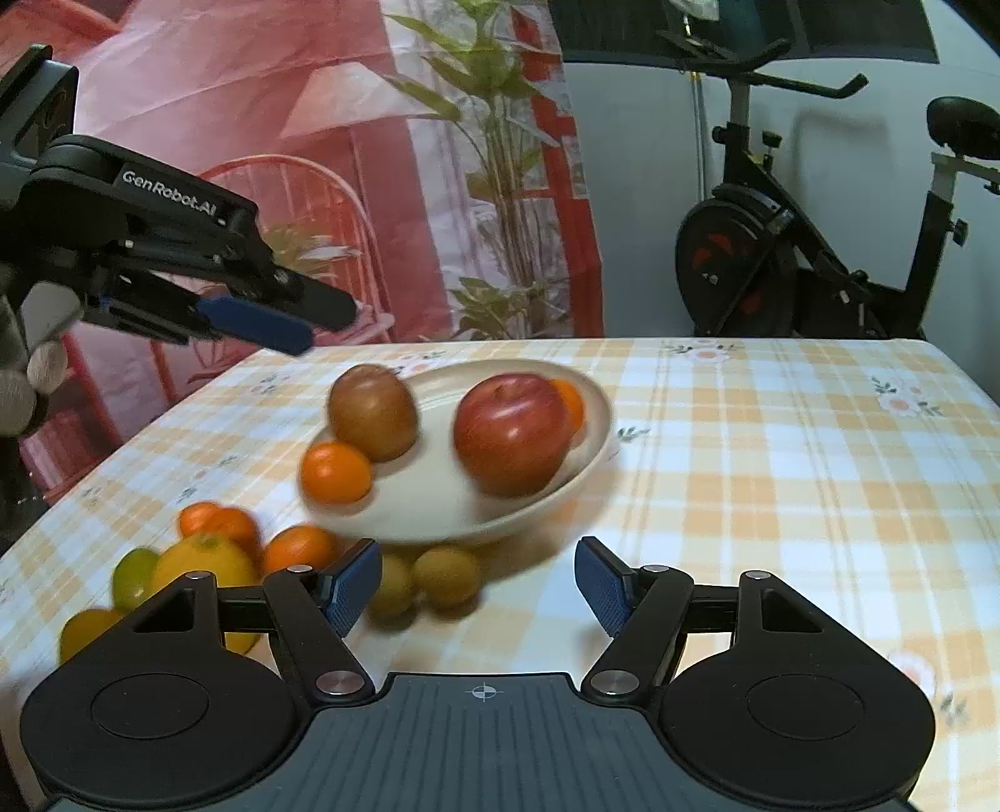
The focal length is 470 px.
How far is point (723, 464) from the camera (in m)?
0.24
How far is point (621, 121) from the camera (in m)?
1.16
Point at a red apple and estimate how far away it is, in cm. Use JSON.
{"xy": [512, 435], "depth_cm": 21.3}
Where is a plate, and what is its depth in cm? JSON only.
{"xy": [422, 500], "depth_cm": 26.4}
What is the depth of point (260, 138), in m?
0.57
